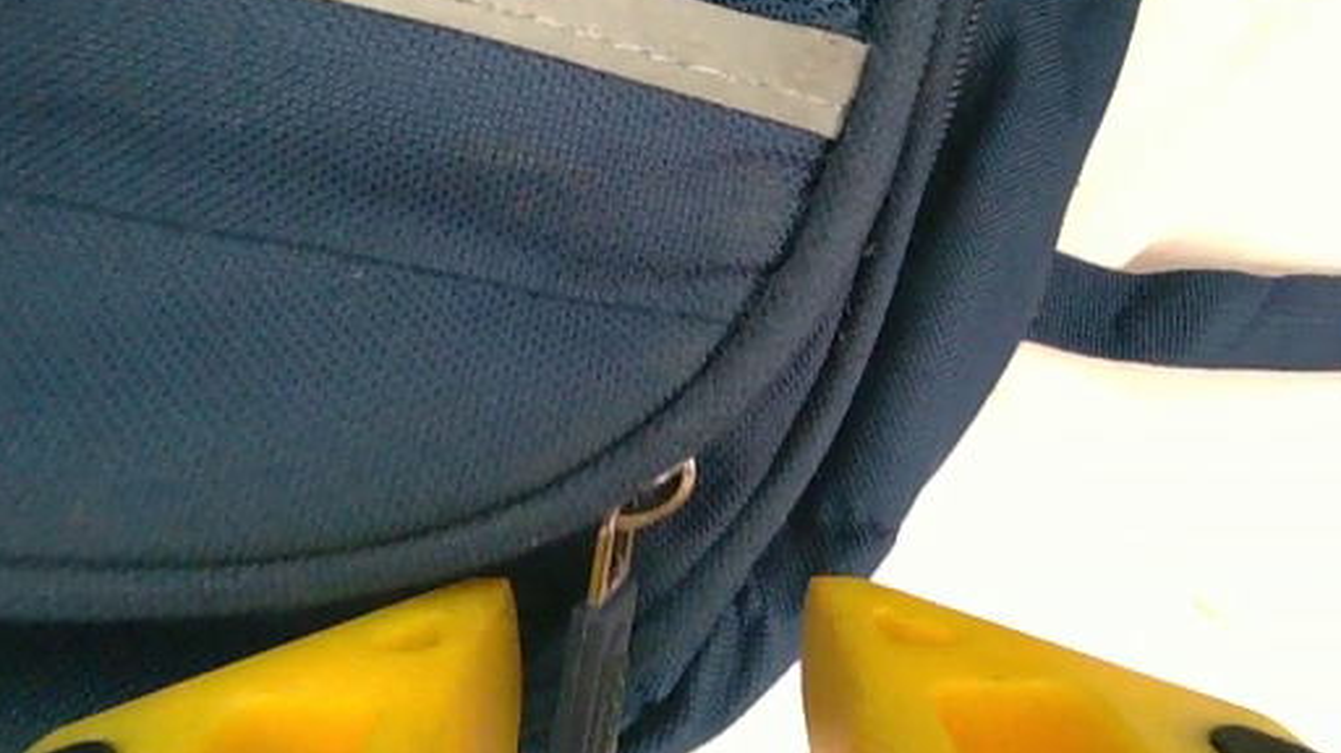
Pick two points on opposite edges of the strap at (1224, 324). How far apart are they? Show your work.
True size ≈ 2.3 cm
Endpoints: (1222, 367), (1228, 273)
Size in the image = √((1228 − 1222)² + (367 − 273)²) = 94 px
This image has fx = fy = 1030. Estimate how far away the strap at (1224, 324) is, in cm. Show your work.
Distance = focal length × true size / size in the image = 1030 × 2.3 / 94 = 25.2 cm
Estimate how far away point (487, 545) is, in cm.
9.0
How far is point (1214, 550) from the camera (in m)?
0.241
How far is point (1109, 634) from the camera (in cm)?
23.1
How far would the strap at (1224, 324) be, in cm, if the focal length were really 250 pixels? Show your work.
Distance = focal length × true size / size in the image = 250 × 2.3 / 94 = 6.1 cm
